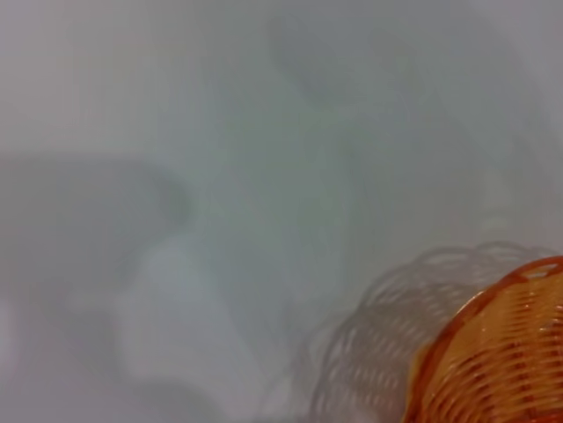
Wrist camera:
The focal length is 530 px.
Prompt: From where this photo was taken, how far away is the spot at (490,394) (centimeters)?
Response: Approx. 21.4 cm.

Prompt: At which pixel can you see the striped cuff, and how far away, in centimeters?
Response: Not in this picture.

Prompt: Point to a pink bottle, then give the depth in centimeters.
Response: Not visible.

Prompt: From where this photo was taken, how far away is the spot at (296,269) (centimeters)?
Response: Approx. 22.3 cm.

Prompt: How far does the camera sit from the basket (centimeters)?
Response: Approx. 22.0 cm.

